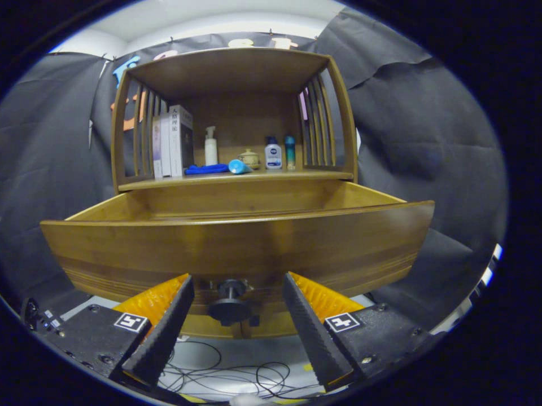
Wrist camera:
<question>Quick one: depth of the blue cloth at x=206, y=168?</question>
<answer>That's 54.5 cm.</answer>
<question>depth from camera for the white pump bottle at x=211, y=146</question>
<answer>61.6 cm, roughly.</answer>
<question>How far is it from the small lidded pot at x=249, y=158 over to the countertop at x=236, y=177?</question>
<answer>I get 29.7 cm.</answer>
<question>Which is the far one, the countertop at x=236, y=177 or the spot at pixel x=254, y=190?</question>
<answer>The spot at pixel x=254, y=190, I'd say.</answer>
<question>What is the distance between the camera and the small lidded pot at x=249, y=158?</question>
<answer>It's about 62.1 cm away.</answer>
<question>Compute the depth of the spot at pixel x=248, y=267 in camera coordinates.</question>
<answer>It's roughly 13.9 cm from the lens.</answer>
